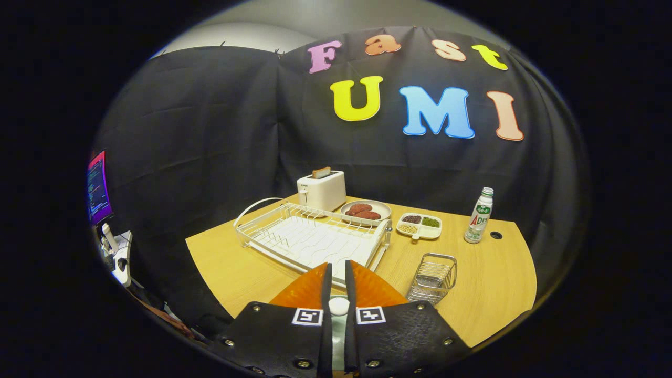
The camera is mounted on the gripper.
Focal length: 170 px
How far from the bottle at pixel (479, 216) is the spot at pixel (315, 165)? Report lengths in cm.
87.4 cm

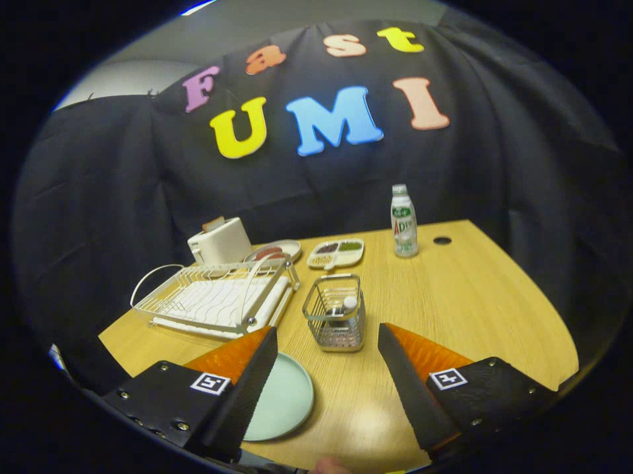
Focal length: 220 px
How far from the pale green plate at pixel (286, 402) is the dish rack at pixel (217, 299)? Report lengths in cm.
37.8 cm

